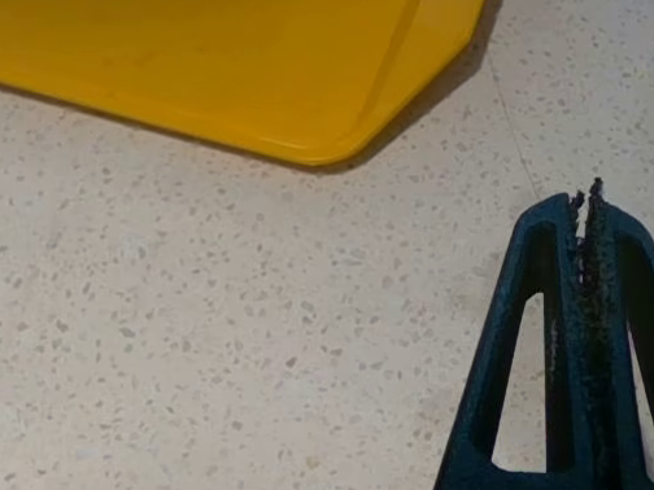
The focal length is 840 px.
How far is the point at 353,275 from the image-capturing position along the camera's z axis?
31.8 centimetres

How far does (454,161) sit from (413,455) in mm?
117

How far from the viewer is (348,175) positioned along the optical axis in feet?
1.104

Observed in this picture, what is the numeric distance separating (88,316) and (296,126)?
10.8 cm

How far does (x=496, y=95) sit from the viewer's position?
1.127 ft

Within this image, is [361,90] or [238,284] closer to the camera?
[238,284]

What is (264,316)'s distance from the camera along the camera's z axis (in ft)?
1.037

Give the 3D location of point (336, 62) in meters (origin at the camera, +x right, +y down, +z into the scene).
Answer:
(0.006, -0.078, 0.367)

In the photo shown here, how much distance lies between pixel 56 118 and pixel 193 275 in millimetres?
95

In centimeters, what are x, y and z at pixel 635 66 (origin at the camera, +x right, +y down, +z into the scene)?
(13.1, -7.7, 34.2)

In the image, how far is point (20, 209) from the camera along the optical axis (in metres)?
0.345

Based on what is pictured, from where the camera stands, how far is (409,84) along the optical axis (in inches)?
13.41

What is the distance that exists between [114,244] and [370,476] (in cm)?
13.0

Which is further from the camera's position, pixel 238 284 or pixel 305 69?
pixel 305 69

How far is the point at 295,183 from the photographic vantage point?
33.8 cm

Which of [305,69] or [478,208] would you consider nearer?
[478,208]

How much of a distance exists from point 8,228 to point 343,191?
12.5 cm

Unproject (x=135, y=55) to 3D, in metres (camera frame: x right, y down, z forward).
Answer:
(-0.078, -0.080, 0.377)

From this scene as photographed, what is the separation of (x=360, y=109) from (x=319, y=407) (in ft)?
0.419

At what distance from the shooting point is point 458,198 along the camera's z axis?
12.85 inches

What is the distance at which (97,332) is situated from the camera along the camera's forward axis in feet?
1.054
